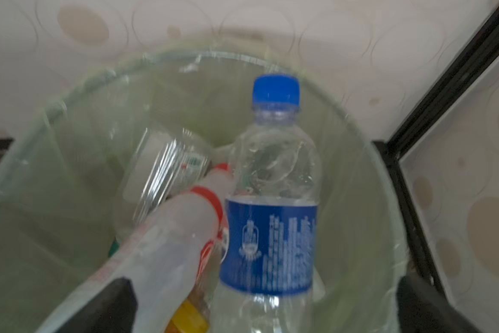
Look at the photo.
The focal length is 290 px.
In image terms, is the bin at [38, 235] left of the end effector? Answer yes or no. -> Yes
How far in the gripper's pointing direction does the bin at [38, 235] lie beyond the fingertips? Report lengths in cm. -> 8.1 centimetres
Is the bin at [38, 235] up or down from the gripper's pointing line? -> Down
